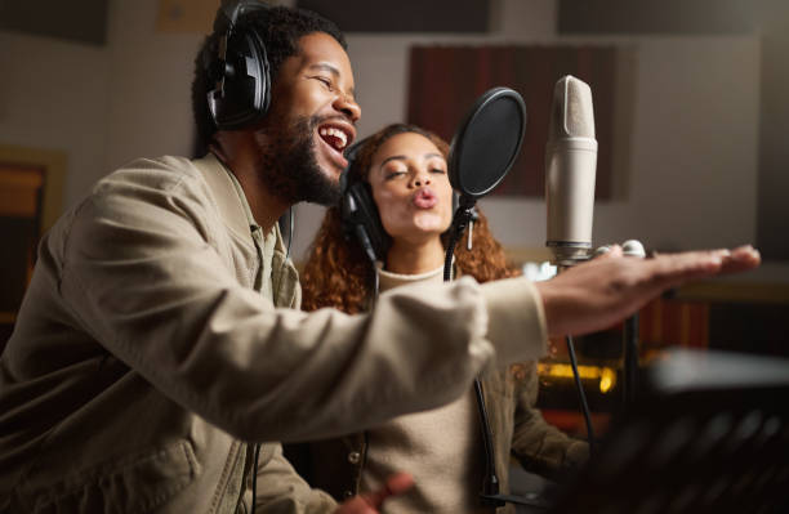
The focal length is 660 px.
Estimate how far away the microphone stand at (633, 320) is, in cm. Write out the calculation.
Edge pixels: (633, 239), (633, 397)
Physical span ≈ 21.9 cm
Span in the image = 397 - 239 = 158 px
Depth = focal length · physical span / span in the image = 660 · 21.9 / 158 = 91.5 cm
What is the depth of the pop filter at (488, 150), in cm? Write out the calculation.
Edge pixels: (514, 90), (461, 196)
Physical span ≈ 18.0 cm
Span in the image = √((514 - 461)² + (196 - 90)²) = 119 px
Depth = focal length · physical span / span in the image = 660 · 18.0 / 119 = 99.8 cm
